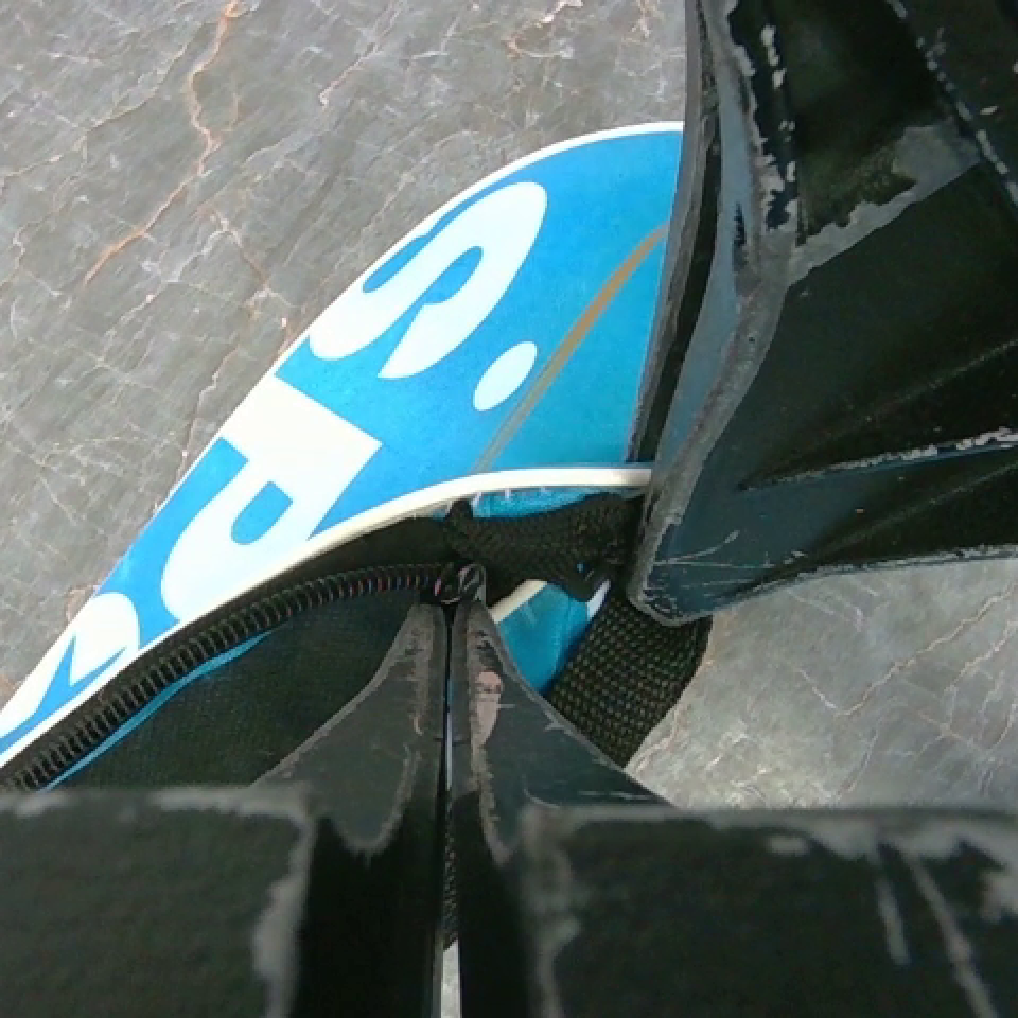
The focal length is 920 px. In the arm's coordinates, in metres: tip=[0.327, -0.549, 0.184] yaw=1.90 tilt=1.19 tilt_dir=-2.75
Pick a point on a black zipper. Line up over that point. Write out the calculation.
Black zipper: at (446, 582)
Where the gripper would land: (528, 712)
Error right in the picture ≈ 0.001 m
Error up in the picture ≈ 0.005 m
Picture right, in the arm's axes = (cos(yaw), sin(yaw)) = (cos(1.90), sin(1.90)) = (-0.323, 0.946)
Picture up, in the arm's axes = (-sin(yaw), cos(yaw)) = (-0.946, -0.323)
Move = error right * picture right + error up * picture up = 0.001 * (-0.323, 0.946) + 0.005 * (-0.946, -0.323) = (-0.005, -0.001) m
Target = tip + move = (0.327, -0.549) + (-0.005, -0.001) = (0.322, -0.550) m
Distance to move = sqrt((-0.005)^2 + (-0.001)^2) = 0.005 m
Lined up to begin with (within 0.02 m)? 0.005 < 0.02, so yes
